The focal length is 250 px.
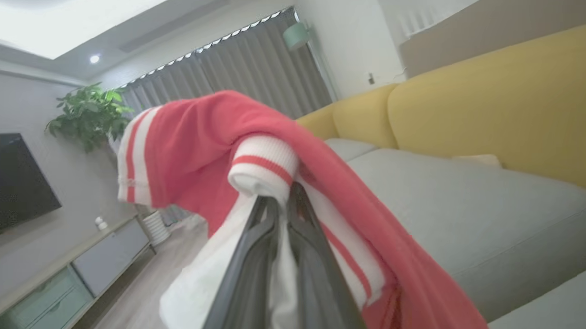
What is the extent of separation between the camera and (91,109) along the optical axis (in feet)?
8.158

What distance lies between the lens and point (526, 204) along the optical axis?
611 mm

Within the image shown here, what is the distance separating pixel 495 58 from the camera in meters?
0.841

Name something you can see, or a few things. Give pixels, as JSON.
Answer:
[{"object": "red knitted garment", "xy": [194, 141]}]

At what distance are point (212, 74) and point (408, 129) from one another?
294.8cm

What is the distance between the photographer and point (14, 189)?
1.686 m

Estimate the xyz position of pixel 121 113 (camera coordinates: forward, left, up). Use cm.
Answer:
(283.0, 202.5, 60.9)

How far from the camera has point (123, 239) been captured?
2.238 metres

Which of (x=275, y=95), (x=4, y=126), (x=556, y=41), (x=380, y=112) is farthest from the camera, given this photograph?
(x=275, y=95)

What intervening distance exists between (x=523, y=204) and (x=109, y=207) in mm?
3439

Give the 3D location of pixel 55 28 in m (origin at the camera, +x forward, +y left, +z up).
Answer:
(2.231, 2.311, 1.328)

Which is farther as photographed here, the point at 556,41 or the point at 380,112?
the point at 380,112

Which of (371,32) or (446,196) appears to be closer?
(446,196)

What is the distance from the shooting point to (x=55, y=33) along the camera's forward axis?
2.287 meters

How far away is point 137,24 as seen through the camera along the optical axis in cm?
272.7

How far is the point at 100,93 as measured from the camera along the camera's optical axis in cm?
268.6

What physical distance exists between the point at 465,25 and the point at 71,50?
11.702 ft

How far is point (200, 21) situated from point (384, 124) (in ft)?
10.016
